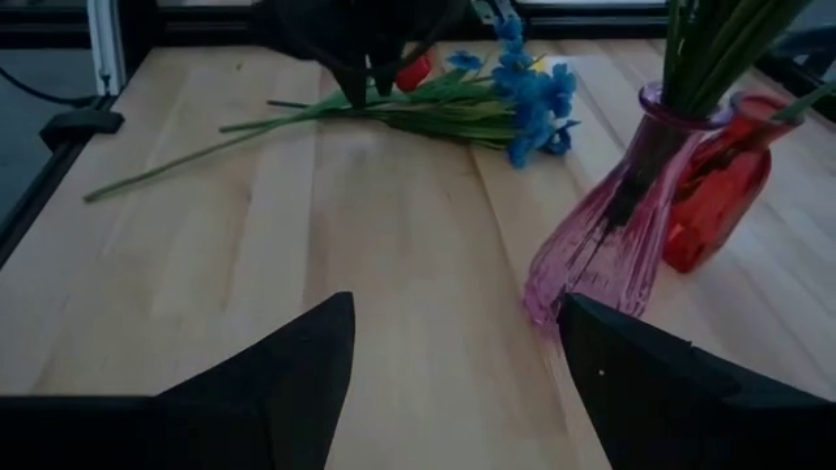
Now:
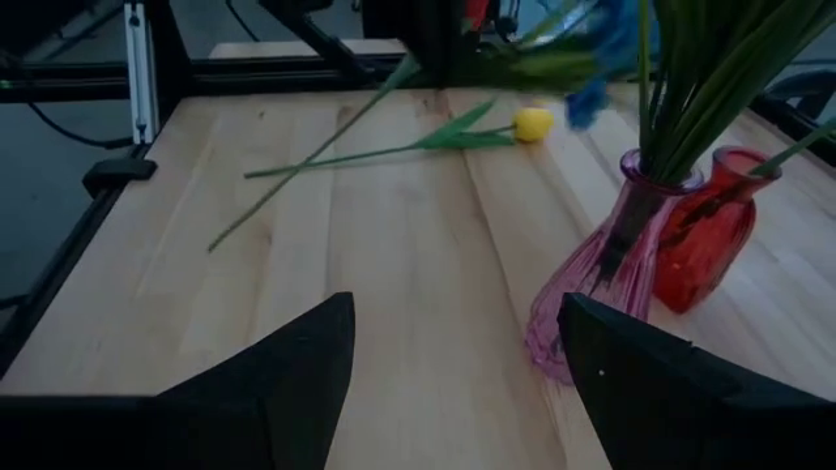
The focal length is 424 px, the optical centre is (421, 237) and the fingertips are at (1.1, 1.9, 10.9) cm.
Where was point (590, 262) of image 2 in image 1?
[597, 213]
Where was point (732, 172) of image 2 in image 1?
[751, 118]
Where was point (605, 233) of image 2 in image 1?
[617, 178]
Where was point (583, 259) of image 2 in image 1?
[589, 210]
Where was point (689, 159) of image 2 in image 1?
[715, 93]
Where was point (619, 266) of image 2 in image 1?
[630, 217]
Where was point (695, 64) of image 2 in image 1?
out of view
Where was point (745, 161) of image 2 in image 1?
[763, 107]
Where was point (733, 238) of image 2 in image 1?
[746, 191]
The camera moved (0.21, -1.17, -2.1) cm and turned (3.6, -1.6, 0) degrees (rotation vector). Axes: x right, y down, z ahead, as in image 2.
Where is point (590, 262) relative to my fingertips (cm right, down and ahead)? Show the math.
In image 1: (597, 213)
Lens distortion: small
With the camera's turn undone = (597, 213) rotated by (-3.6, 1.6, 0) degrees = (611, 240)
Parallax in y = 240 - 262 = -22 px
Pixels from centre = 240 - 237 = 3 px
Depth = (focal length · move down - pixels from centre · move ahead) / parallax = (424 · (-1.17) - 3 · (-2.1)) / (-22) = (-496.08 - (-6.3)) / (-22) = -489.78 / (-22) = 22.3 cm
Right of the camera = (x - centre x) · depth / focal length = (590 - 421) · 22.3 / 424 = 8.9 cm
Down from the camera = (y - centre y) · depth / focal length = (262 - 237) · 22.3 / 424 = 1.3 cm
From the fingertips = (right, down, depth) - fingertips = (8.9, 1.3, 22.3) - (1.1, 1.9, 10.9) = (7.8, -0.6, 11.4) cm
Would the fingertips close on that exact spot? no
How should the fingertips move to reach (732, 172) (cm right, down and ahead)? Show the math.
In image 1: (751, 118)
Lens distortion: small
With the camera's turn undone = (751, 118) rotated by (-3.6, 1.6, 0) degrees = (765, 144)
Parallax in x = 765 - 732 = 33 px
Pixels from centre = 765 - 421 = 344 px
Depth = (focal length · move right - pixels from centre · move ahead) / parallax = (424 · 0.21 - 344 · (-2.1)) / 33 = (89.04 - (-722.4)) / 33 = 811.44 / 33 = 24.6 cm
Right of the camera ≈ 18.2 cm
Down from the camera ≈ -3.8 cm
From the fingertips = (right, down, depth) - fingertips = (18.2, -3.8, 24.6) - (1.1, 1.9, 10.9) = (17.1, -5.7, 13.7) cm
Would the fingertips close on that exact spot? no
